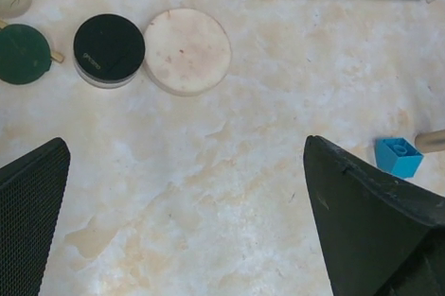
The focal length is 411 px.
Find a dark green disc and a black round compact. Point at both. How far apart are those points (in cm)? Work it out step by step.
Dark green disc: pixel (19, 54), depth: about 35.1 cm
Black round compact: pixel (107, 49), depth: about 35.4 cm
Difference across the image: about 7.6 cm
Depth difference = 35.4 - 35.1 = 0.3 cm
Total distance = sqrt(difference across the image^2 + depth difference^2) = sqrt(7.6^2 + 0.3^2) = 7.6 cm
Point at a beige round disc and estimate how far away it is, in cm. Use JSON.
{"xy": [186, 51], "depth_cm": 38.9}
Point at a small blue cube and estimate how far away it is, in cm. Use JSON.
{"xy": [398, 157], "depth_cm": 39.8}
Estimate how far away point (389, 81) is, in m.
0.458
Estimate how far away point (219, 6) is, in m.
0.426
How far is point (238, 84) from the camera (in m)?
0.408
